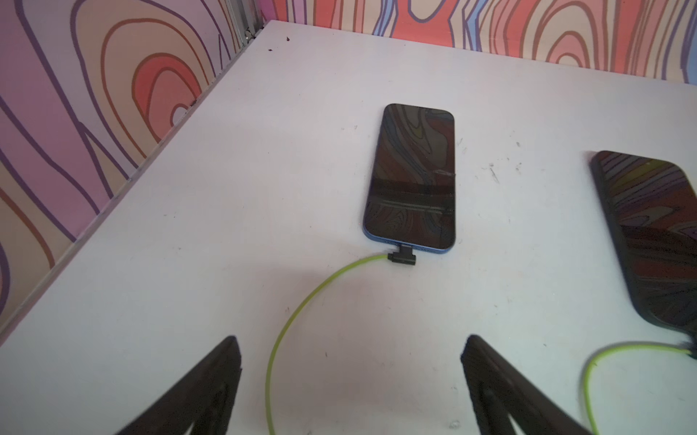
The arm brings its fingertips to the blue-edged phone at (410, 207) by translating the gripper 5 cm right, 0 cm up and 11 cm forward.
